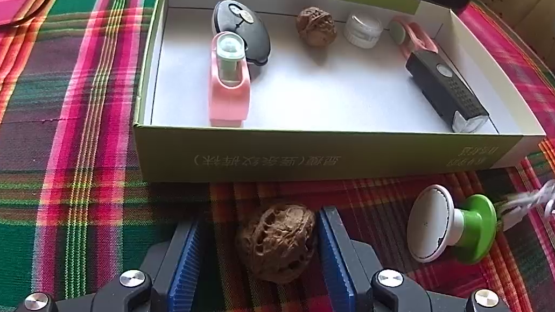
<question>If you convert top-origin pixel y to y-up coordinates using y' = height - y, which has the smaller y', the walnut or the jar?
(a) the walnut
(b) the jar</question>
<answer>a</answer>
<question>If a robot correctly reported which side of the walnut the jar is on, what did it report, left or right?
(a) right
(b) left</question>
<answer>a</answer>
<question>If the photo were flipped horizontally, which side would the jar be on, right or left?
(a) right
(b) left</question>
<answer>b</answer>
<question>If both were the same real size, which would look smaller in the photo: the walnut or the jar?
(a) the jar
(b) the walnut</question>
<answer>a</answer>
<question>A caption banner slides in from one edge of the photo. From which edge, bottom or top, must it come to cover the jar before the walnut?
(a) bottom
(b) top</question>
<answer>b</answer>
<question>Switching sharp focus from the walnut to the jar, should the focus distance move nearer or farther?
(a) nearer
(b) farther</question>
<answer>b</answer>
